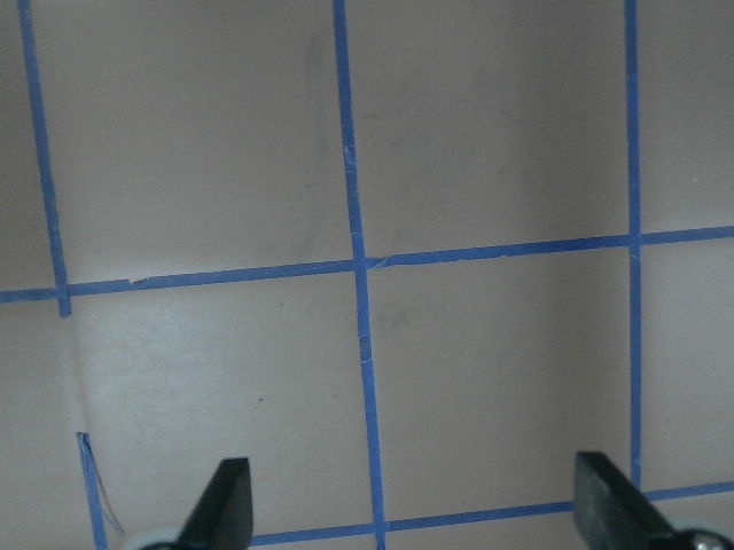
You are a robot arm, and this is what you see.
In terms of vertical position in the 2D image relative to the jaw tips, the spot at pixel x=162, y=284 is further up.
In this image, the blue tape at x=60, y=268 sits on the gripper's left.
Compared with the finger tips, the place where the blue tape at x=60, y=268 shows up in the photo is higher.
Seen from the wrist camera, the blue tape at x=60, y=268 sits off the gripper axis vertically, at 3 centimetres up.
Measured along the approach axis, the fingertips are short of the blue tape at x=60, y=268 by 28 centimetres.
